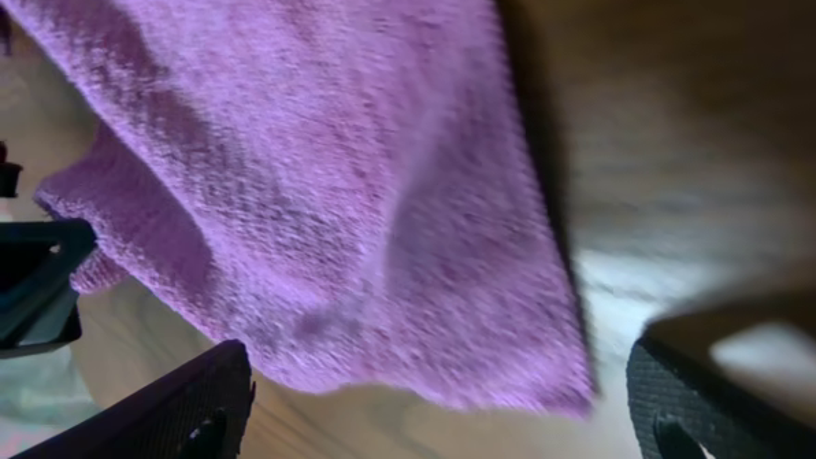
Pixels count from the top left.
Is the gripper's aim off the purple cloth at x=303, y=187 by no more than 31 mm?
Nope
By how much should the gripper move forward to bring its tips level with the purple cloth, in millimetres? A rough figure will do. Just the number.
71
